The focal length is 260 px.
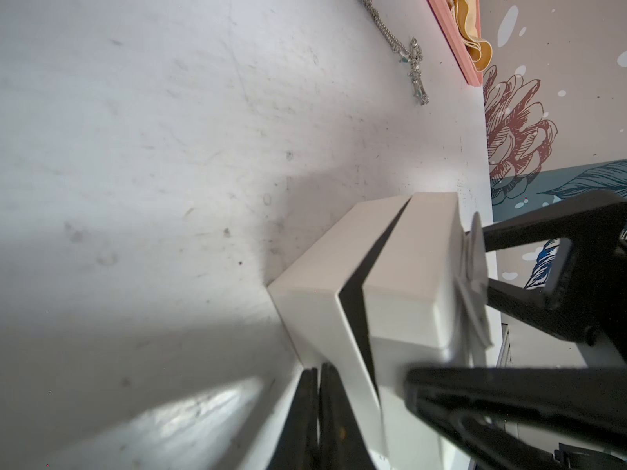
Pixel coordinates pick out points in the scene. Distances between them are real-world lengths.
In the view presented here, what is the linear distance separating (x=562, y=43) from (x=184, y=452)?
0.732 meters

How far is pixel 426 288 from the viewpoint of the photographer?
6.7cm

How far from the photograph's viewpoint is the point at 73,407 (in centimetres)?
5.7

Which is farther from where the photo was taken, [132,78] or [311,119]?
[311,119]

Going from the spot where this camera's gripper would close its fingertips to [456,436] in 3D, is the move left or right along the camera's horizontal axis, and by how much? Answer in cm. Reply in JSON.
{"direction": "right", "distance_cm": 3.9}

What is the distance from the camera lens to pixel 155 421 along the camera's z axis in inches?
2.70

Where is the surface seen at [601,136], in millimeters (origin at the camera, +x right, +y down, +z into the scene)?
(503, -161, 447)

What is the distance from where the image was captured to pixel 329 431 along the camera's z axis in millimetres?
69

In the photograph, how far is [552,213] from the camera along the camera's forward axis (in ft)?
0.364

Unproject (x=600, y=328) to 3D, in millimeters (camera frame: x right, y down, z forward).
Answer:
(125, 38, 114)

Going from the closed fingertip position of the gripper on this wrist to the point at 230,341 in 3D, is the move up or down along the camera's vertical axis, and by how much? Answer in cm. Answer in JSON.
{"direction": "up", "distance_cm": 1.7}

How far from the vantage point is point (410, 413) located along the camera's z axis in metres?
0.080

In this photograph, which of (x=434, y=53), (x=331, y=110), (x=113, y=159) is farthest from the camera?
(x=434, y=53)

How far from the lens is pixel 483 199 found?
44.5cm

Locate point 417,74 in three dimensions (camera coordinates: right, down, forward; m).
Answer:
(0.088, -0.126, 0.217)

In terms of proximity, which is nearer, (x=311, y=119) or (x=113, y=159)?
(x=113, y=159)

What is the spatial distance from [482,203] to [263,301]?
45.1cm

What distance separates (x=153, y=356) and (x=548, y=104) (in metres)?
0.693

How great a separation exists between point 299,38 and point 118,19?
70 millimetres

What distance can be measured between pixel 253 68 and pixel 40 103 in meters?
0.060

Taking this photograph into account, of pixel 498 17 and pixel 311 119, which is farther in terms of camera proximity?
pixel 498 17

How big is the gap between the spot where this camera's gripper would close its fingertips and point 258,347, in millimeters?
25

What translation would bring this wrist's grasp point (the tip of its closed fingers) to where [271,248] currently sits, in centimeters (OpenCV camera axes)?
(-1.7, -4.4, 0.1)

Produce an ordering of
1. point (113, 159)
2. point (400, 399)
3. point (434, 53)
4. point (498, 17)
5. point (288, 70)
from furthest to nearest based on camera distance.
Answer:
1. point (498, 17)
2. point (434, 53)
3. point (288, 70)
4. point (400, 399)
5. point (113, 159)

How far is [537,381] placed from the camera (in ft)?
0.200

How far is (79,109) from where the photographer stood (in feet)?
0.190

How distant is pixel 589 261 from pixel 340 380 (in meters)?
0.116
